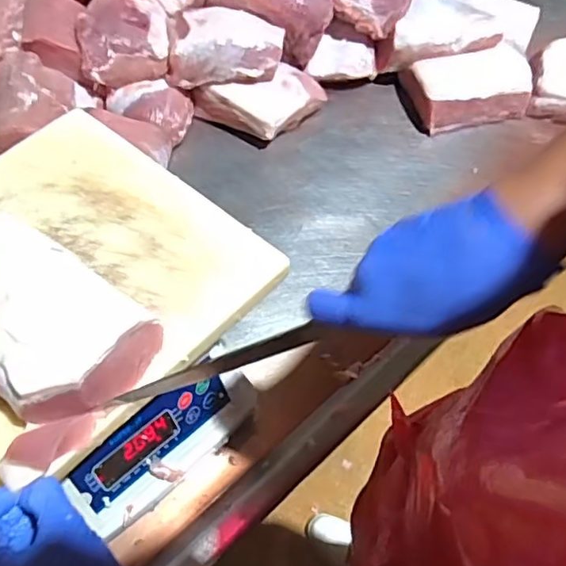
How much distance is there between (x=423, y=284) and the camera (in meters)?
0.350

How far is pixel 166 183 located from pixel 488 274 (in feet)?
1.091

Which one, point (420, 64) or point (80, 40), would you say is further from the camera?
point (420, 64)

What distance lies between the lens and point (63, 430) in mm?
399

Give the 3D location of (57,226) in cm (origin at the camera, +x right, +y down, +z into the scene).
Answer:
(-21.4, -5.3, 53.0)

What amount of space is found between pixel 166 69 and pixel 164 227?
38.7 cm

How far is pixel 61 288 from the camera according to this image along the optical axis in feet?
1.411

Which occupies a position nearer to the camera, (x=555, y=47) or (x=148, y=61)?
(x=148, y=61)

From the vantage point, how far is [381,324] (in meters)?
0.366

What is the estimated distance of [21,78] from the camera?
0.714 meters

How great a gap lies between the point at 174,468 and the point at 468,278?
13.13 inches

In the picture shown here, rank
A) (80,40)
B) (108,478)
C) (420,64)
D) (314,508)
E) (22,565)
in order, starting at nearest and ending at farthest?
(22,565) < (108,478) < (80,40) < (420,64) < (314,508)

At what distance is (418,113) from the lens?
3.073ft

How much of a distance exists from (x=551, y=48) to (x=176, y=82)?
579 mm

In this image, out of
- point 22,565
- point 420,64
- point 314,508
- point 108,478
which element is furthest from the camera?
point 314,508

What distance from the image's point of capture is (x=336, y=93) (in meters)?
0.953

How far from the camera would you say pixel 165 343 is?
460mm

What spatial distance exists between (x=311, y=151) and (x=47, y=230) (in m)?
0.455

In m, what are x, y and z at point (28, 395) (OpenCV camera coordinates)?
(-0.177, 0.078, 0.378)

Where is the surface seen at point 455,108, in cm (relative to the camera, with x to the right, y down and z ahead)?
(24.5, -24.9, 89.7)

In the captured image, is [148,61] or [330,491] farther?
[330,491]

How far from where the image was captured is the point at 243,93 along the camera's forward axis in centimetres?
84.6

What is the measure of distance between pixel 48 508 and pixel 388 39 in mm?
841
